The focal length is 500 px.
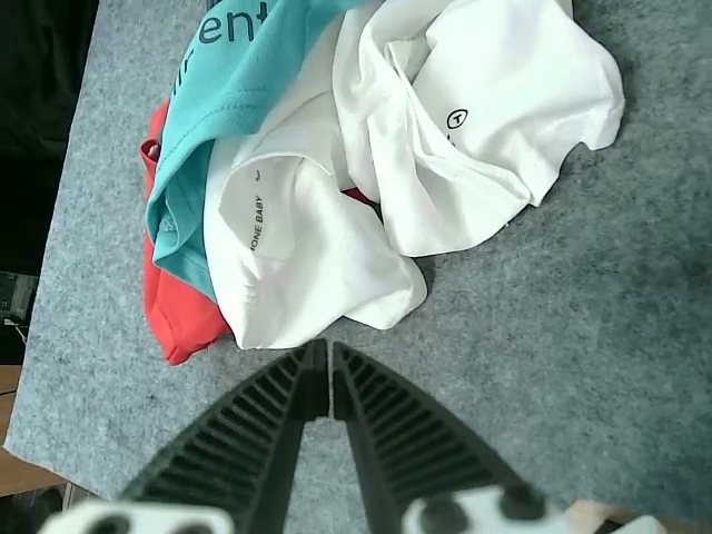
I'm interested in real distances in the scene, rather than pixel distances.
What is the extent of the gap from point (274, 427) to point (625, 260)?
185mm

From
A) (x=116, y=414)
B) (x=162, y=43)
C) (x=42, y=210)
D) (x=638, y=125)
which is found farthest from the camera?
(x=42, y=210)

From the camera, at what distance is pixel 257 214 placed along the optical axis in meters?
0.22

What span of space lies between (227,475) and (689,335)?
0.20 meters

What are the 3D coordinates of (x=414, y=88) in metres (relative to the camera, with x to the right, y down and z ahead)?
(0.030, -0.088, 0.246)

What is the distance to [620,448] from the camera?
0.21 meters

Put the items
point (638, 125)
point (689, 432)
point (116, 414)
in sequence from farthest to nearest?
point (116, 414) → point (638, 125) → point (689, 432)

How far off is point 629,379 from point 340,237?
0.14m

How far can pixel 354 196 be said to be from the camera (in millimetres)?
262

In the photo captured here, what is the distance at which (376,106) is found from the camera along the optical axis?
22.8 cm

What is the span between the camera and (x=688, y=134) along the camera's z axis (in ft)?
0.71

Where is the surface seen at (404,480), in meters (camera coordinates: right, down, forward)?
(0.009, 0.036, 0.085)

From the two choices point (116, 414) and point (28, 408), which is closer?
point (116, 414)

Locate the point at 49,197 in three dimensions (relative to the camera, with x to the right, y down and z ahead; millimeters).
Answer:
(-532, -124, 882)

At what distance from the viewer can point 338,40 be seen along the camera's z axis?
0.23 metres

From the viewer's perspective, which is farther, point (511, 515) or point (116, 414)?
point (116, 414)

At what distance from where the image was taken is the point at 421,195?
9.31 inches

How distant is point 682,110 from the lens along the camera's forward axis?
22.0 cm

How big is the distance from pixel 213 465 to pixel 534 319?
0.18 metres

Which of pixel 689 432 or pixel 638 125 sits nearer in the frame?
pixel 689 432

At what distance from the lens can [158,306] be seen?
0.29 metres

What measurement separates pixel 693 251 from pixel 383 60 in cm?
15.5

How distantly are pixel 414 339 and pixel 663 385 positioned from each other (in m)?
0.11
